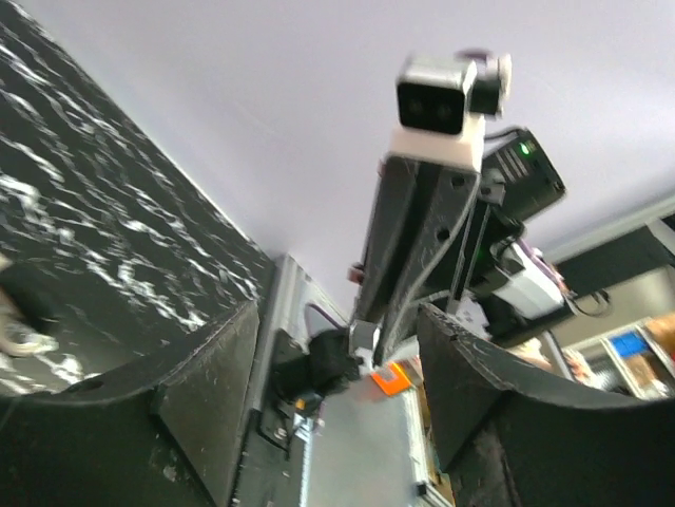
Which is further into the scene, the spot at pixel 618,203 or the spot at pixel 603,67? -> The spot at pixel 618,203
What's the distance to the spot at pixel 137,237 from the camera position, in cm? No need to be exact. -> ~55cm
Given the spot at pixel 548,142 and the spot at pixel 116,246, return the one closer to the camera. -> The spot at pixel 116,246
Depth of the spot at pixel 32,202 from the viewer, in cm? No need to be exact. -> ~44cm
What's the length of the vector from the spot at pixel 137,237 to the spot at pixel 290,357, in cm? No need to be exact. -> ~31cm
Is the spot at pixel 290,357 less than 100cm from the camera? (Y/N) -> Y
